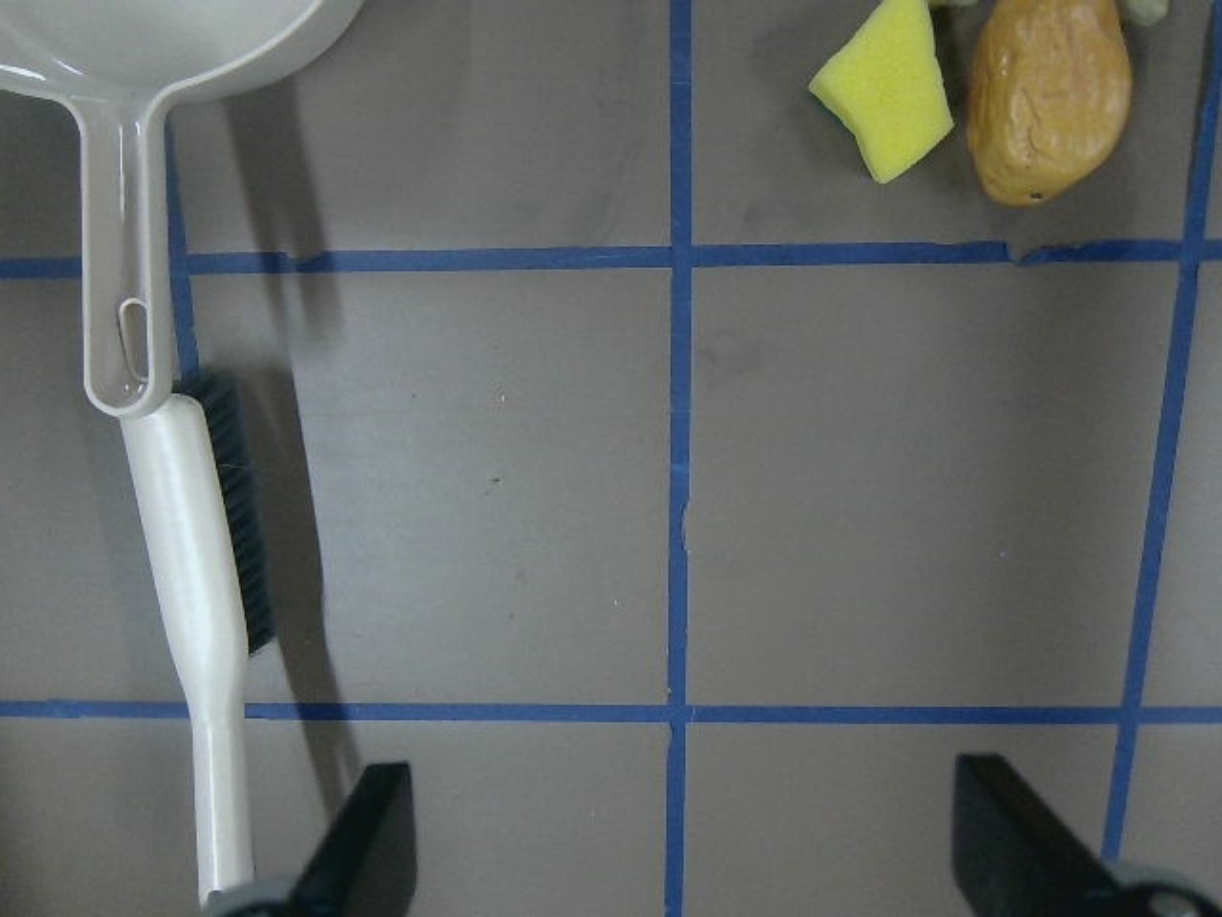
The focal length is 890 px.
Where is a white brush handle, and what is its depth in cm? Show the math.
Position in the image: (167, 440)
Edges: (172, 650), (246, 638)
Span in pixels = √((246 - 172)² + (650 - 638)²) = 75 px
True span ≈ 3.4 cm
Depth = focal length · true span / span in pixels = 890 · 3.4 / 75 = 40.3 cm
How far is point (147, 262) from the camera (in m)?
0.352
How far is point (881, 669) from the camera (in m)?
0.460
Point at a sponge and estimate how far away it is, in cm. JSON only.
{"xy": [881, 85], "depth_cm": 37.0}
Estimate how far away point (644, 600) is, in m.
0.456
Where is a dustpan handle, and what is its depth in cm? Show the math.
Position in the image: (125, 258)
Edges: (117, 105), (131, 415)
Span in pixels = √((131 - 117)² + (415 - 105)²) = 310 px
True span ≈ 12.7 cm
Depth = focal length · true span / span in pixels = 890 · 12.7 / 310 = 36.5 cm
